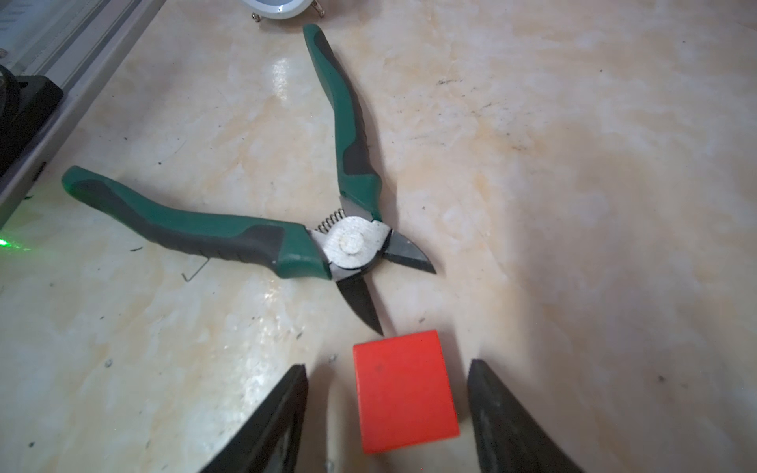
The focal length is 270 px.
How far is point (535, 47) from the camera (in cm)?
17.9
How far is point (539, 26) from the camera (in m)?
0.188
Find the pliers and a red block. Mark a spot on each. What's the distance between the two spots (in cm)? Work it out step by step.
Pliers: at (335, 252), depth: about 10.7 cm
Red block: at (406, 406), depth: about 8.6 cm
Difference in the image plane: about 5.3 cm
Depth difference = 10.7 - 8.6 = 2.1 cm
Straight-line distance = sqrt(difference in the image plane^2 + depth difference^2) = sqrt(5.3^2 + 2.1^2) = 5.7 cm
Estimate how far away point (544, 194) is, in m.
0.131
